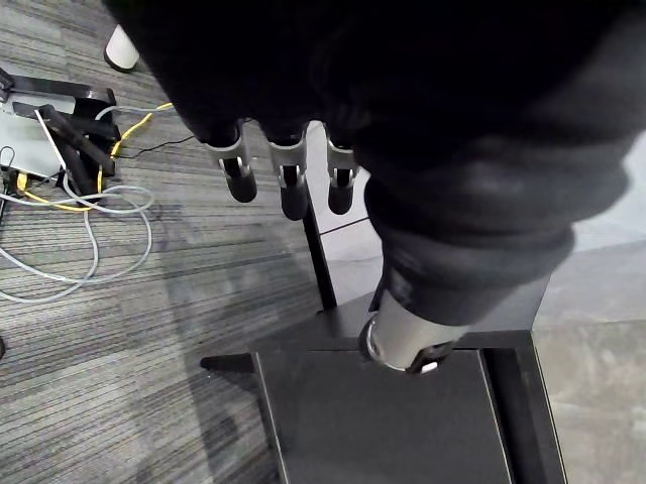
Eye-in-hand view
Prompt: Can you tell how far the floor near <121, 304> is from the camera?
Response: The depth is 54.9 centimetres.

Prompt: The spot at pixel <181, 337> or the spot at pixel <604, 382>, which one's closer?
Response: The spot at pixel <604, 382> sits closer.

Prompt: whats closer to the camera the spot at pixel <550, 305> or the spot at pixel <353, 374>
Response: The spot at pixel <550, 305> is the nearer one.

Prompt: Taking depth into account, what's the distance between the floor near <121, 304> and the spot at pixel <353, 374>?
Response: I get 44.9 centimetres.

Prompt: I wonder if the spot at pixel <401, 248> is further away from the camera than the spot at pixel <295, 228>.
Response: no

